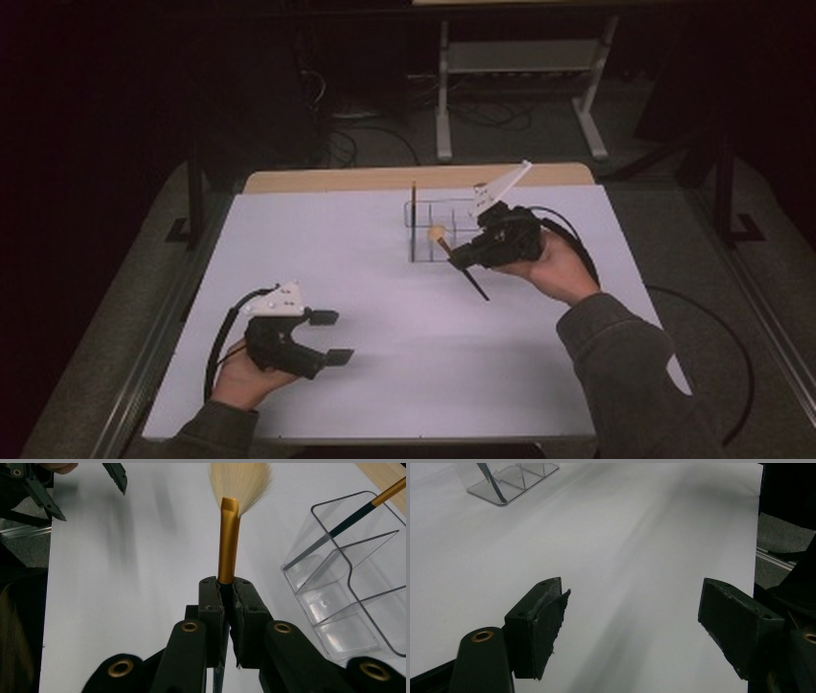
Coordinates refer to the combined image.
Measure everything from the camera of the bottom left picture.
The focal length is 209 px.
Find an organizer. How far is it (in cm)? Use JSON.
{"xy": [355, 607], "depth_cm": 15.6}
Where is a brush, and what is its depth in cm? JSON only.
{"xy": [228, 544], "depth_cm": 8.8}
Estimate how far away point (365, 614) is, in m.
0.15
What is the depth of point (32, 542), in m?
1.19
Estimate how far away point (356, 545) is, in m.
0.17
